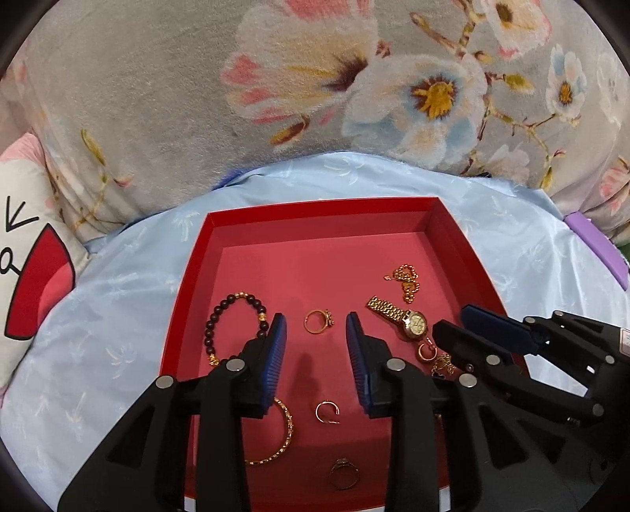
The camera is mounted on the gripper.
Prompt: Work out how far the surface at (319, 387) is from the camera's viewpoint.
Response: 15.7 centimetres

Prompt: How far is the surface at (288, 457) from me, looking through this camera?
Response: 12.0 centimetres

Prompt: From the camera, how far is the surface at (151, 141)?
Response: 23.9 centimetres

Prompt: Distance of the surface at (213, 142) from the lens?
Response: 26.8 centimetres

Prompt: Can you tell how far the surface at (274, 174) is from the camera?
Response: 29.3 centimetres

